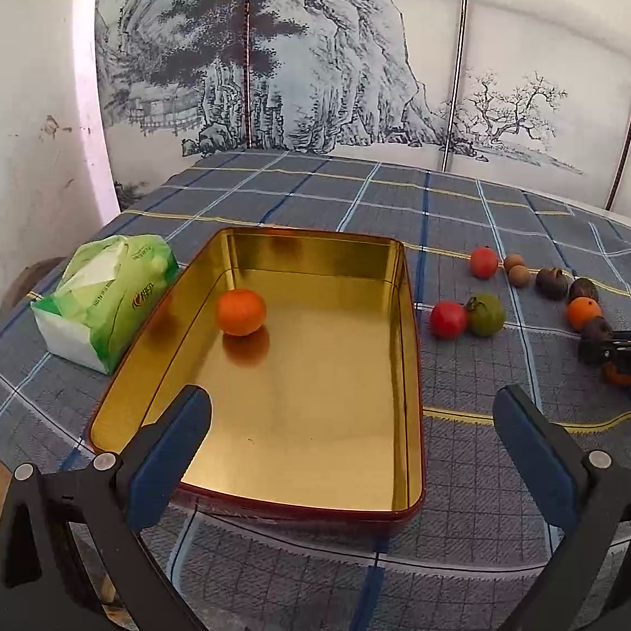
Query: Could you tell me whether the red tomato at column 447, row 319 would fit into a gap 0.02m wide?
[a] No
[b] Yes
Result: [a] No
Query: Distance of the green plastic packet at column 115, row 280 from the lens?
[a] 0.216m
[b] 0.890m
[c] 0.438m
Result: [a] 0.216m
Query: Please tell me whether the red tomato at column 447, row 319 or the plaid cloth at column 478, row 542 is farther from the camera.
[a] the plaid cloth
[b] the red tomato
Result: [b] the red tomato
